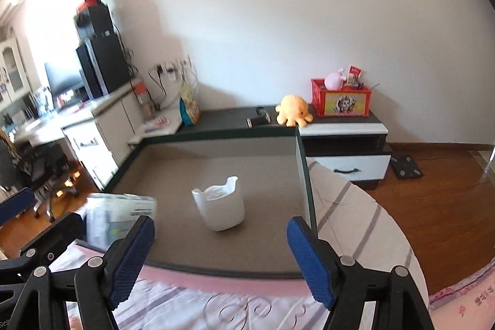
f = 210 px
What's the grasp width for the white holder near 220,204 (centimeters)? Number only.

5.1

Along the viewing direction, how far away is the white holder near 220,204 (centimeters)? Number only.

22.9

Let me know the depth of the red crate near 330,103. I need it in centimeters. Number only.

99.5

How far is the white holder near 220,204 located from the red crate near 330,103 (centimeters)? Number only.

104.2

